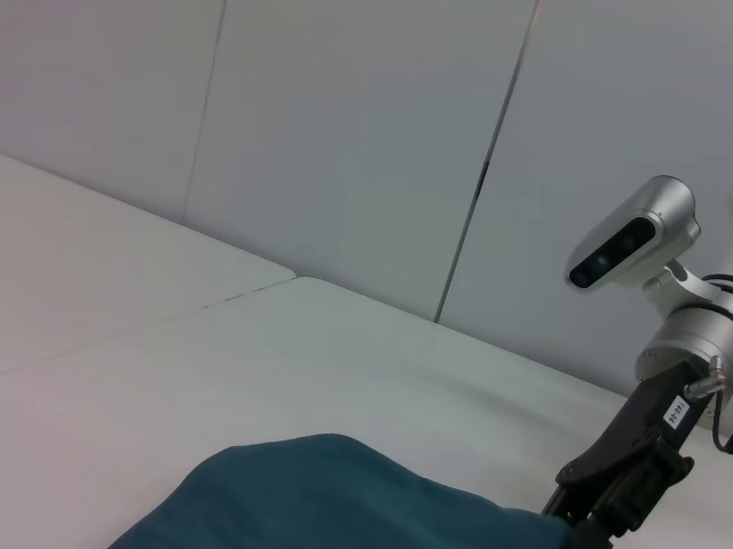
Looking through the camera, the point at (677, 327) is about 50 centimeters away.
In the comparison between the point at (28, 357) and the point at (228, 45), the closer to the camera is the point at (28, 357).
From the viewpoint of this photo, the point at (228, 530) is 37 centimeters away.
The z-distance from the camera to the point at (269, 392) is 56 centimeters.
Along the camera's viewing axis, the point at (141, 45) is 95 centimeters out.
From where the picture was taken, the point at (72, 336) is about 56 centimeters away.
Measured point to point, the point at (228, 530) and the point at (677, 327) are 34 centimeters apart.
